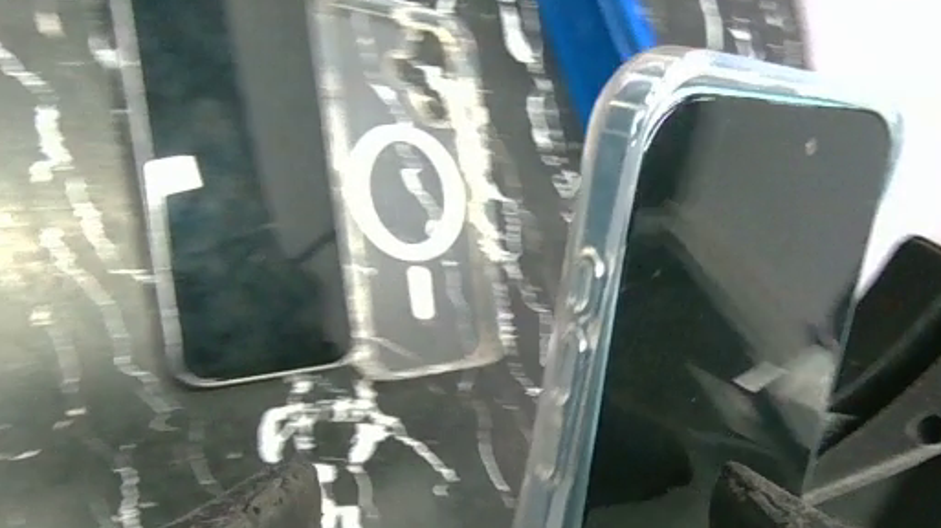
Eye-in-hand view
Robot, how far forward along the gripper's axis is the dark phone near 255,319 from your fingertips (m)?
0.112

Sideways, where's the dark phone near 255,319 compared to the fingertips (m)?
left: 0.092

I want to know how far the phone case near 406,120 is from the camera. Report lengths in m.
0.333

Relative to where the hand is now, is the phone case near 406,120 left or right?
left

